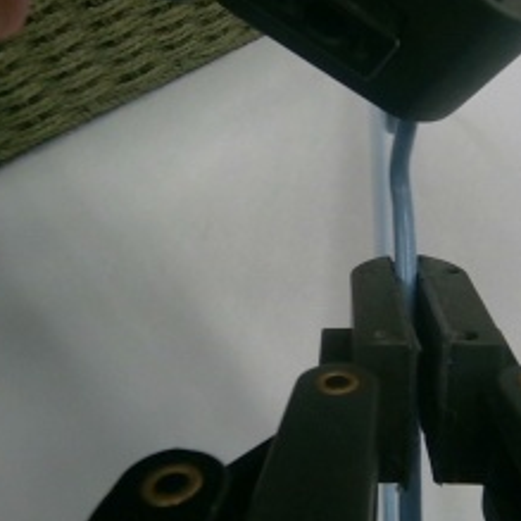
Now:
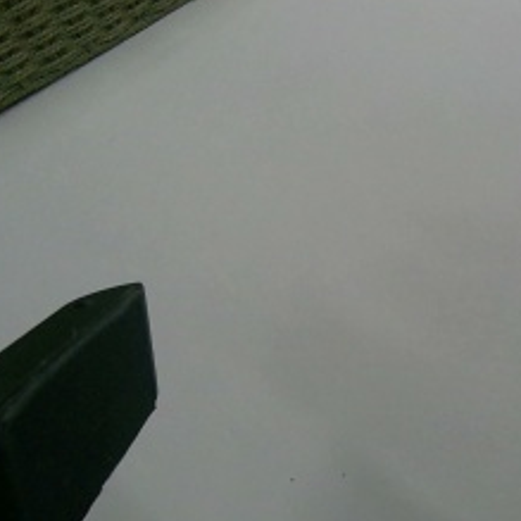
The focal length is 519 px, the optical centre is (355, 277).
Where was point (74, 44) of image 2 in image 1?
[165, 59]
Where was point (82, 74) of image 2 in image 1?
[167, 102]
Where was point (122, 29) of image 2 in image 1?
[228, 42]
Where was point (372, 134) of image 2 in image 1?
out of view
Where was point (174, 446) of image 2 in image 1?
out of view
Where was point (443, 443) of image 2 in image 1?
out of view
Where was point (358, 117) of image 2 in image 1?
out of view
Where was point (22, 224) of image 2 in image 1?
[78, 357]
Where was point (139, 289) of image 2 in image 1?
on the gripper
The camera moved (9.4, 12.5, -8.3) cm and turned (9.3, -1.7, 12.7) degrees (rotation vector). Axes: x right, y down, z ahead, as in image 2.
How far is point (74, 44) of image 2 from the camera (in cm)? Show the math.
Match in image 1: (165, 59)
Lens distortion: small
Without the rotation = (165, 59) rotated by (-9.3, 1.7, -12.7) degrees = (159, 196)
Disparity in y = 196 − 44 = 152 px
Pixels from centre = 196 − 277 = -81 px
Depth = (focal length × move down − pixels from centre × move ahead) / disparity = (519 × 12.5 − (-81) × (-8.3)) / 152 = (6487.5 − 672.3) / 152 = 5815.2 / 152 = 38.3 cm
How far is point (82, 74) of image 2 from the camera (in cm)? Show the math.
Match in image 1: (167, 102)
Lens distortion: small
Without the rotation = (167, 102) rotated by (-9.3, 1.7, -12.7) degrees = (167, 234)
Disparity in y = 234 − 74 = 160 px
Pixels from centre = 234 − 277 = -43 px
Depth = (focal length × move down − pixels from centre × move ahead) / disparity = (519 × 12.5 − (-43) × (-8.3)) / 160 = (6487.5 − 356.9) / 160 = 6130.6 / 160 = 38.3 cm
